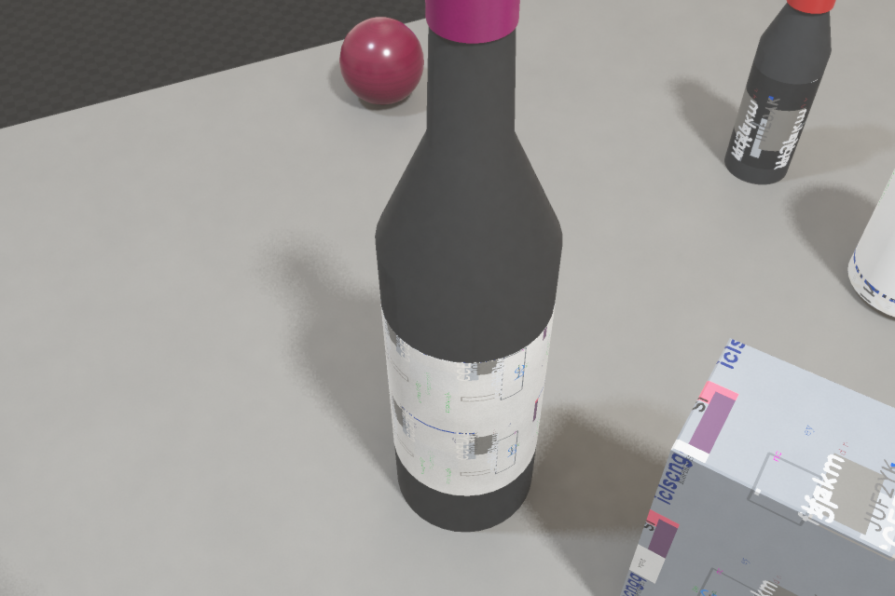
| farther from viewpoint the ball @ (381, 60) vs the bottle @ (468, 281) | ball |
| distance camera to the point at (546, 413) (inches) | 20.5 |
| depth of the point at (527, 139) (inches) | 27.2 |
